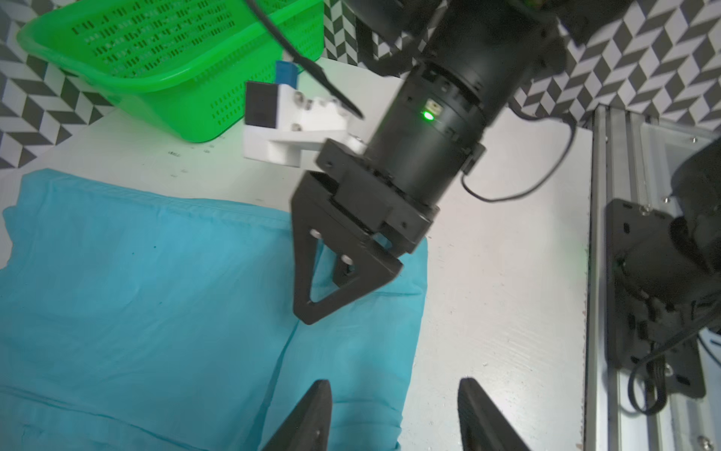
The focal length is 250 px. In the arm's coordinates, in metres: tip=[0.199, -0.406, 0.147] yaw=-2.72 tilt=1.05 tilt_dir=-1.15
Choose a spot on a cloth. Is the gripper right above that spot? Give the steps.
Cloth: at (159, 350)
Where the gripper would land: (374, 396)
Offset right in the picture ≈ -0.182 m
Offset up in the picture ≈ 0.032 m
Picture right, in the arm's axes = (cos(yaw), sin(yaw)) = (cos(-2.72), sin(-2.72)) = (-0.912, -0.409)
Picture up, in the arm's axes = (-sin(yaw), cos(yaw)) = (0.409, -0.912)
Move = offset right · picture right + offset up · picture up = -0.182 · (-0.912, -0.409) + 0.032 · (0.409, -0.912) = (0.179, 0.045) m
New position = tip + move = (0.199, -0.406) + (0.179, 0.045) = (0.378, -0.361) m
Distance to move = √(0.179² + 0.045²) = 0.185 m
Lined up (within 0.02 m)? 0.185 ≥ 0.02, so no
